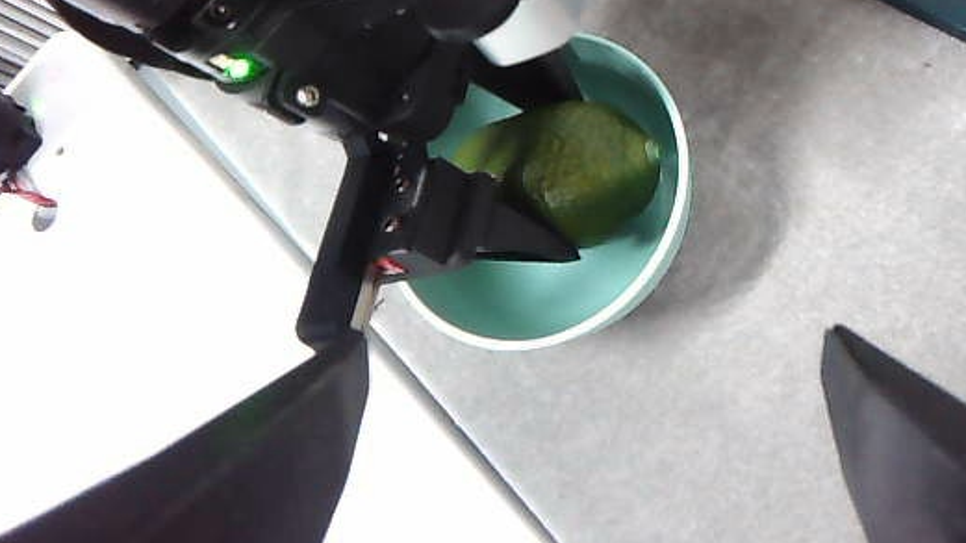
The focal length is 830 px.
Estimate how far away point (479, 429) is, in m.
0.336
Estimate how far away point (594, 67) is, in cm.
31.7
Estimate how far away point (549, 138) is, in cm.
28.1
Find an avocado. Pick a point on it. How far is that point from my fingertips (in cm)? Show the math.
Where the fingertips would meet: at (601, 355), depth: about 12.3 cm
Avocado: at (577, 167), depth: about 27.7 cm
Ahead = object depth - fingertip depth = 27.7 - 12.3 = 15.4 cm
Right of the fingertips: about -0.7 cm
Down from the fingertips: about -2.5 cm
Straight-line distance = sqrt(ahead^2 + right^2 + down^2) = sqrt(15.4^2 + (-0.7)^2 + (-2.5)^2) = 15.6 cm
